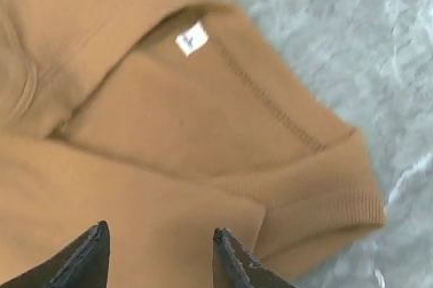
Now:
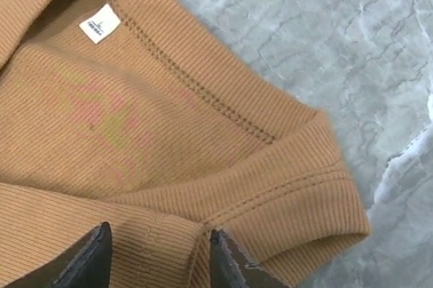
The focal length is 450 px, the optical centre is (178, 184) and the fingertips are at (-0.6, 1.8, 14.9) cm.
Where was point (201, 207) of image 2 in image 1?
[263, 194]
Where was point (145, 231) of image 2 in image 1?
[225, 208]
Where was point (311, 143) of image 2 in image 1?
[347, 154]
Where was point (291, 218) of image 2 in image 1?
[330, 209]
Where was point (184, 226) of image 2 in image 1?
[252, 208]
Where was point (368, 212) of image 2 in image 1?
[384, 209]
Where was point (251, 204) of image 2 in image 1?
[301, 195]
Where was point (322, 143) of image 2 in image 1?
[355, 155]
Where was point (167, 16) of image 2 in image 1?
[248, 41]
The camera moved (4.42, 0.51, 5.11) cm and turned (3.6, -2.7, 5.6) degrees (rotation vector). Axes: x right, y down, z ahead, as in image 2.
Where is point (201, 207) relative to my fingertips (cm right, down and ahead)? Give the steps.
Match in image 1: (263, 194)
Lens distortion: small
With the camera's turn undone = (263, 194) rotated by (-3.6, 2.7, -5.6) degrees = (287, 213)
Parallax in x = 287 - 201 = 86 px
Pixels from centre = 287 - 178 = 109 px
Depth = (focal length · move right - pixels from centre · move ahead) / parallax = (450 · 4.42 - 109 · 5.11) / 86 = (1989 - 556.99) / 86 = 1432.01 / 86 = 16.7 cm
Right of the camera = (x - centre x) · depth / focal length = (201 - 178) · 16.7 / 450 = 0.9 cm
Down from the camera = (y - centre y) · depth / focal length = (207 - 184) · 16.7 / 450 = 0.9 cm
Offset = (right, down, depth) - fingertips = (0.9, 0.9, 16.7) - (-0.6, 1.8, 14.9) = (1.5, -0.9, 1.8) cm
Between the fingers? no
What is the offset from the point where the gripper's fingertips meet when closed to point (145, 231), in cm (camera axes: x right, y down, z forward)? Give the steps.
Match in image 1: (225, 208)
Lens distortion: small
With the camera's turn undone = (225, 208) rotated by (-3.6, 2.7, -5.6) degrees = (250, 231)
Parallax in x = 250 - 145 = 105 px
Pixels from centre = 250 - 178 = 72 px
Depth = (focal length · move right - pixels from centre · move ahead) / parallax = (450 · 4.42 - 72 · 5.11) / 105 = (1989 - 367.92) / 105 = 1621.08 / 105 = 15.4 cm
Right of the camera = (x - centre x) · depth / focal length = (145 - 178) · 15.4 / 450 = -1.1 cm
Down from the camera = (y - centre y) · depth / focal length = (231 - 184) · 15.4 / 450 = 1.6 cm
Offset = (right, down, depth) - fingertips = (-1.1, 1.6, 15.4) - (-0.6, 1.8, 14.9) = (-0.5, -0.2, 0.5) cm
Between the fingers? yes
